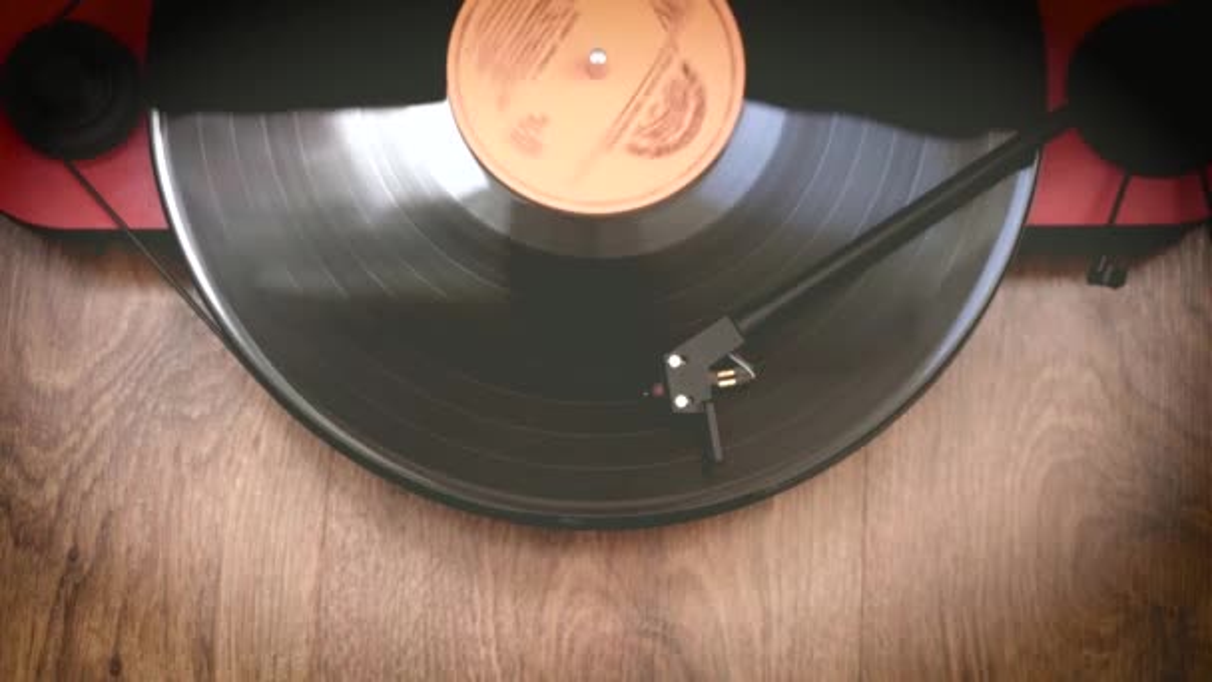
**Could you estimate how far the turntable platter is from the camera?**
60.3 centimeters

